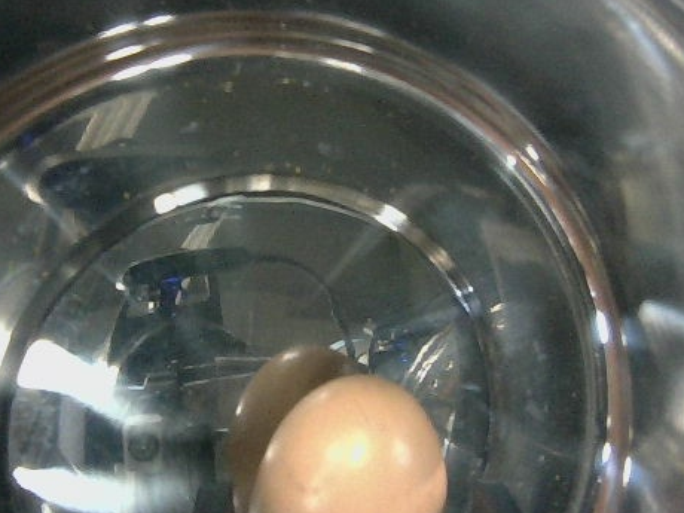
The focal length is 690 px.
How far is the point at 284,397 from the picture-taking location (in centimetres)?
16.0

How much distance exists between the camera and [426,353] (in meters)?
0.185

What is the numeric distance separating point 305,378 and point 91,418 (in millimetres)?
57

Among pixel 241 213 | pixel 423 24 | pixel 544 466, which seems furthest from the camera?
pixel 544 466

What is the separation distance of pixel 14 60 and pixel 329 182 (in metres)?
0.080

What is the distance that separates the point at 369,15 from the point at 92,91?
0.216 feet

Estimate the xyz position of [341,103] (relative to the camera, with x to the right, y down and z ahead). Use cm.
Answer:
(0.0, -3.9, 17.5)

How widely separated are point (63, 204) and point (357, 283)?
0.076 m

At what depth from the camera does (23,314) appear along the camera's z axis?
0.167 m

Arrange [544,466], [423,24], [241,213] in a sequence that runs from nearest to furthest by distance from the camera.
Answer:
[423,24]
[241,213]
[544,466]

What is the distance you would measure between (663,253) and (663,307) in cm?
1.5

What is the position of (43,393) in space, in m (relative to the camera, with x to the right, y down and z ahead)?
(-0.076, 0.035, 0.171)

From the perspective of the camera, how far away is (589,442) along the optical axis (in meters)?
0.192

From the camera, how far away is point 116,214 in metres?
0.168

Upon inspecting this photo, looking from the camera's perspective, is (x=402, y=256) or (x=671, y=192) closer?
(x=671, y=192)

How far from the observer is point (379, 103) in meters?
0.174

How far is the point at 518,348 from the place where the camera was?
192 millimetres

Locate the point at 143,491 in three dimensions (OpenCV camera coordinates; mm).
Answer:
(-50, 59, 169)

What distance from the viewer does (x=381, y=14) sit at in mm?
151

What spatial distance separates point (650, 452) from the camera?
0.597 feet

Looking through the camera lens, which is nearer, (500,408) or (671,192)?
(671,192)

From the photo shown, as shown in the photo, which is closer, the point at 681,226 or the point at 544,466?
the point at 681,226

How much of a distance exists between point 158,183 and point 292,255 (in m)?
0.038
